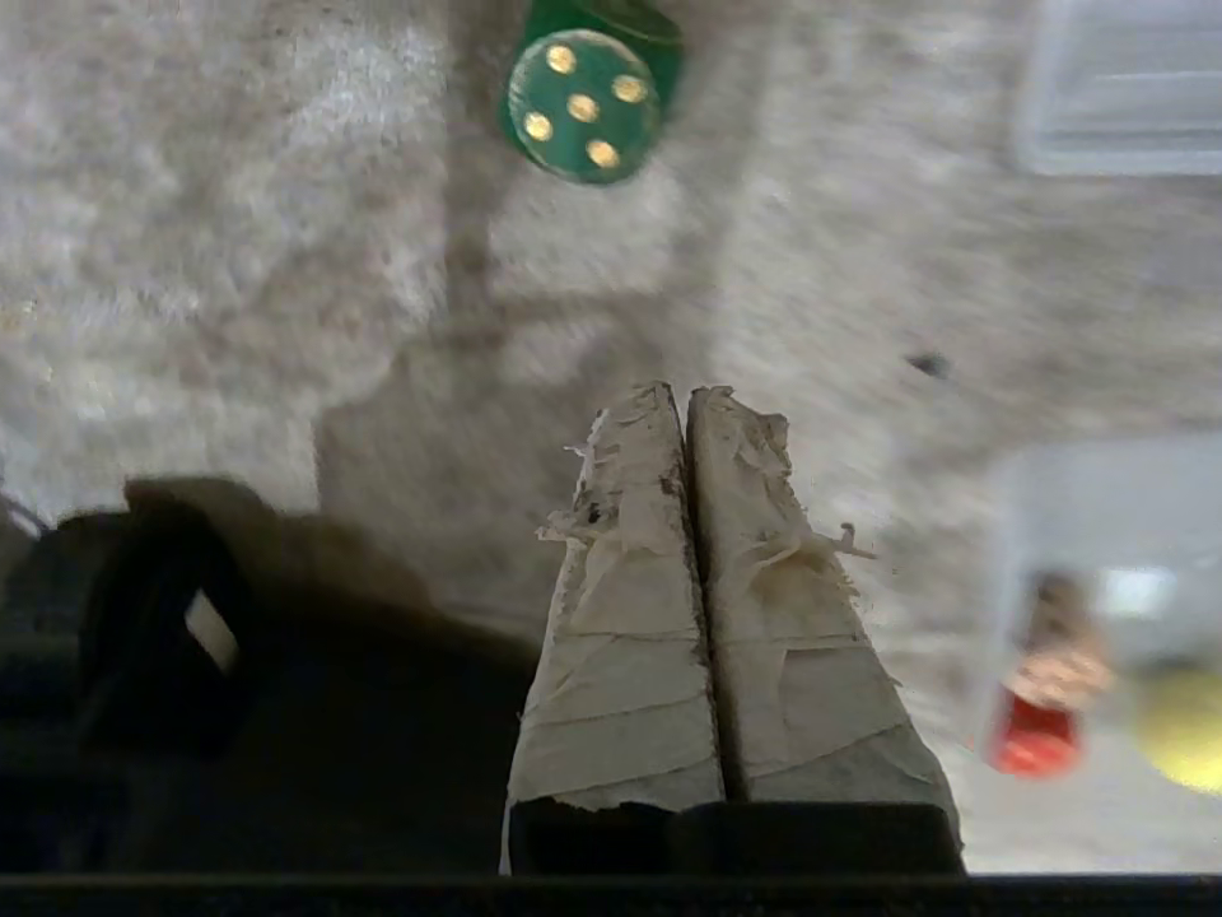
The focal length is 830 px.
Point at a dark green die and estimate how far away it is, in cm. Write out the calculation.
Pixel: (598, 59)
Edges: (516, 61), (668, 110)
Span in the image = √((668 − 516)² + (110 − 61)²) = 160 px
Actual span ≈ 4.8 cm
Distance = focal length × actual span / span in the image = 830 × 4.8 / 160 = 24.9 cm
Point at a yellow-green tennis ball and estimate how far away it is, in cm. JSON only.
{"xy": [1203, 727], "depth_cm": 45.0}
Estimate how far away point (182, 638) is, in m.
0.424
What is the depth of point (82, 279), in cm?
37.2
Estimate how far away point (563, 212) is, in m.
0.329
